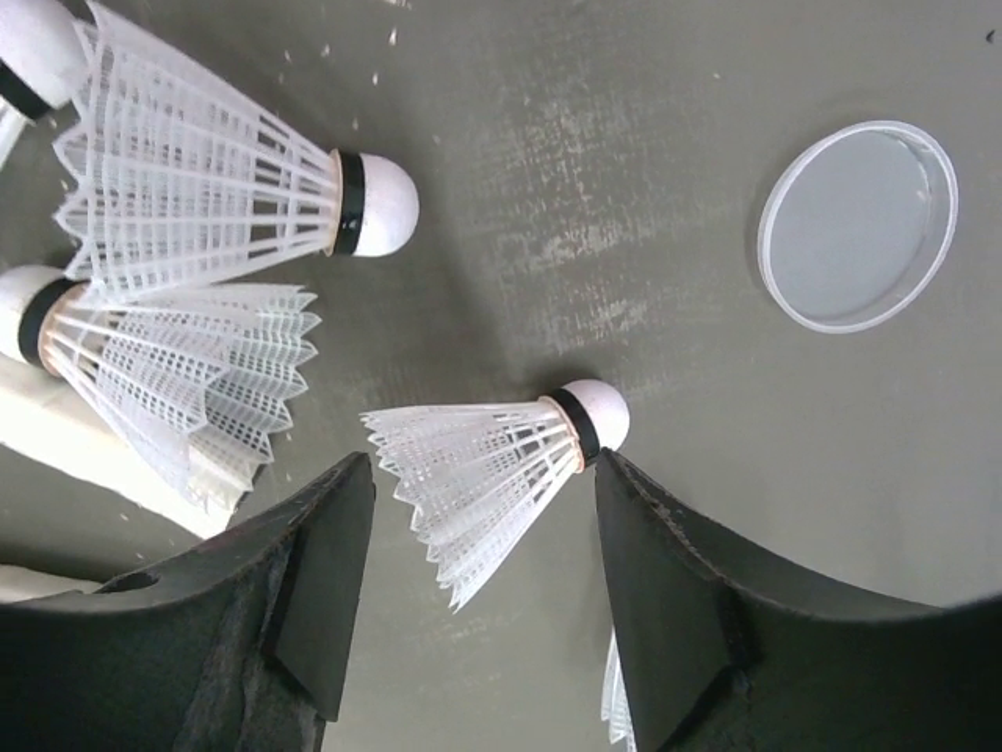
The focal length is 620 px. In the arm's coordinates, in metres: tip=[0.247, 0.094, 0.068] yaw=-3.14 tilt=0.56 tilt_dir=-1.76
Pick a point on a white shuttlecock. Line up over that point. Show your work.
White shuttlecock: pixel (481, 469)
Spot straight below the gripper: (473, 413)
Error right in the picture ~ 0.002 m
Error up in the picture ~ -0.015 m
Picture right, in the arm's axes = (cos(yaw), sin(yaw)) = (cos(-3.14), sin(-3.14)) = (-1.000, -0.002)
Picture up, in the arm's axes = (-sin(yaw), cos(yaw)) = (0.002, -1.000)
Move = error right * picture right + error up * picture up = 0.002 * (-1.000, -0.002) + (-0.015) * (0.002, -1.000) = (-0.002, 0.015) m
Target = tip + move = (0.247, 0.094) + (-0.002, 0.015) = (0.245, 0.109) m
Length of the move = sqrt((-0.002)**2 + 0.015**2) = 0.015 m
Already lined up (within 0.02 m)? 0.015 < 0.02, so yes
